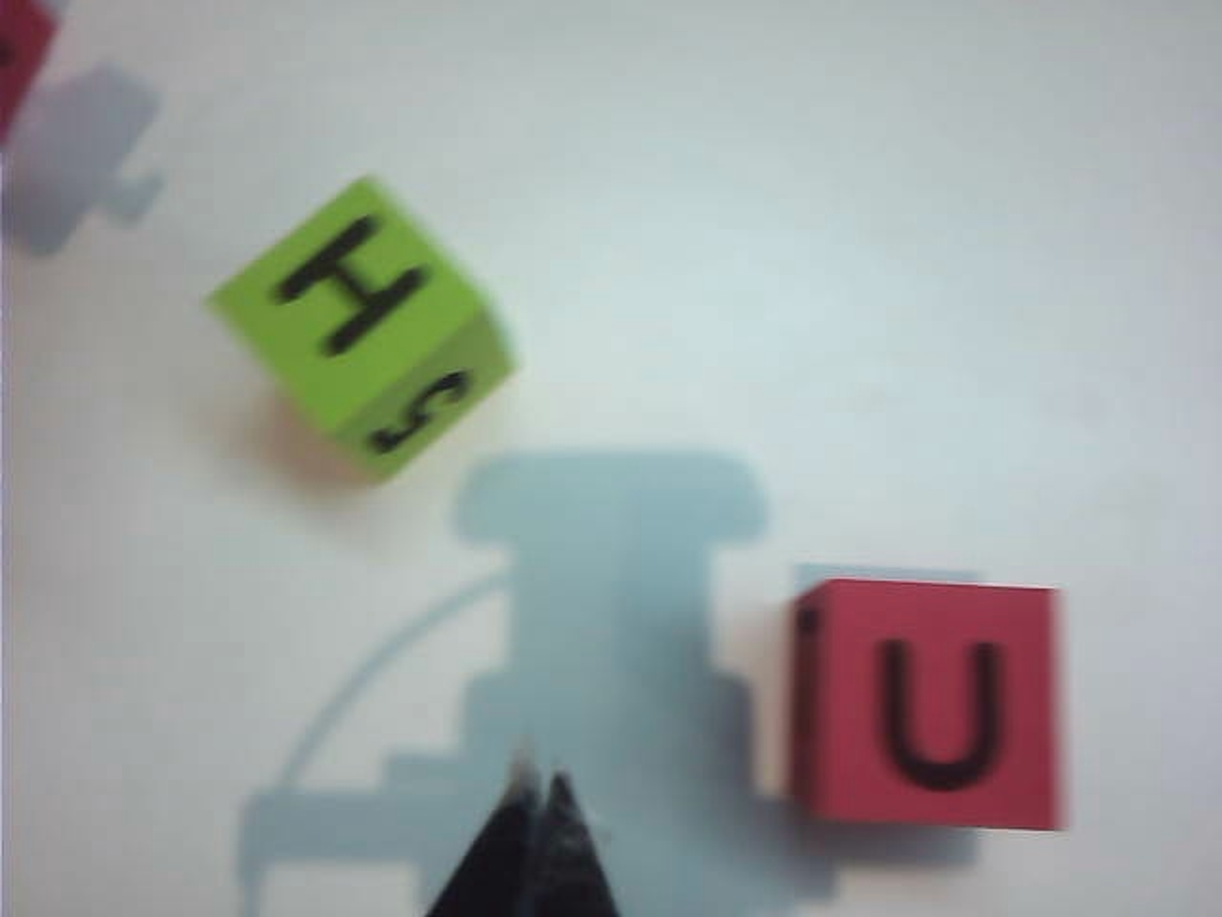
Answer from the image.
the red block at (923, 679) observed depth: 19.0cm
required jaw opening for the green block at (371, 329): 6.5cm
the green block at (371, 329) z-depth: 21.4cm
